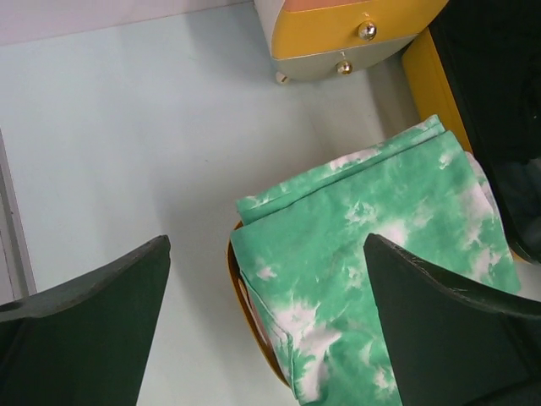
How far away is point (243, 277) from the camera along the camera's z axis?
31.7 cm

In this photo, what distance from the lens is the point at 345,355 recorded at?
313 mm

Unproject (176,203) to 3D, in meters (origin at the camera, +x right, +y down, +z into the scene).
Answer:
(-0.131, -0.003, 0.464)

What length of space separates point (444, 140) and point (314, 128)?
8.26 inches

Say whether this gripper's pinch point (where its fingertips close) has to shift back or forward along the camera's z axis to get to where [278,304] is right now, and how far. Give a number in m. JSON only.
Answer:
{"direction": "forward", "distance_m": 0.150}

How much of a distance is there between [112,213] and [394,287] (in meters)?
0.423

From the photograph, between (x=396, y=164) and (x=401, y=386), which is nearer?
(x=401, y=386)

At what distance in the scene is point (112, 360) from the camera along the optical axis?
93 mm

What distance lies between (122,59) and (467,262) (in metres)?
0.535

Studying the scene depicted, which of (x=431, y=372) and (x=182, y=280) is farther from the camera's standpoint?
(x=182, y=280)

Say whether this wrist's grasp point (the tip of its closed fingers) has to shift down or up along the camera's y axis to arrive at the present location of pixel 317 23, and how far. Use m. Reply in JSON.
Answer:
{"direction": "up", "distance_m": 0.223}

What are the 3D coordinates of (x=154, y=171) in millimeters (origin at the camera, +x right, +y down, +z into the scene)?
(-163, -48, 467)

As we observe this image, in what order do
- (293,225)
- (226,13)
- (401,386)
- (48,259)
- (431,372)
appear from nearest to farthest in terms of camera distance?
(431,372)
(401,386)
(293,225)
(48,259)
(226,13)

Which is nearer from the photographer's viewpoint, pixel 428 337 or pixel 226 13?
pixel 428 337

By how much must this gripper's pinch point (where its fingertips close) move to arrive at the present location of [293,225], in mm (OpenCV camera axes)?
(25, 2, 170)

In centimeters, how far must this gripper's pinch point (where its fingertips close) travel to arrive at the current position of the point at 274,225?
16.1

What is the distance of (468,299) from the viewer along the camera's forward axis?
0.270 feet

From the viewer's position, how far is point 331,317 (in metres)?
0.325

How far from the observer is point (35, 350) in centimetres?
6.2

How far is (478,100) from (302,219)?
33.7 centimetres

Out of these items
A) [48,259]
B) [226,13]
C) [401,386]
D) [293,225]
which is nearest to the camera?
[401,386]

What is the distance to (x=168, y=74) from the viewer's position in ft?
1.624

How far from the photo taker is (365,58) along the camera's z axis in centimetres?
48.2

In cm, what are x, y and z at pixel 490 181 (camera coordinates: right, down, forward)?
(27.4, -3.0, 40.4)

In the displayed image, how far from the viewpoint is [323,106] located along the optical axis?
52.5 centimetres

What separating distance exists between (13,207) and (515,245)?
636mm

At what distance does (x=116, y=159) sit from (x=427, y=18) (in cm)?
45.7
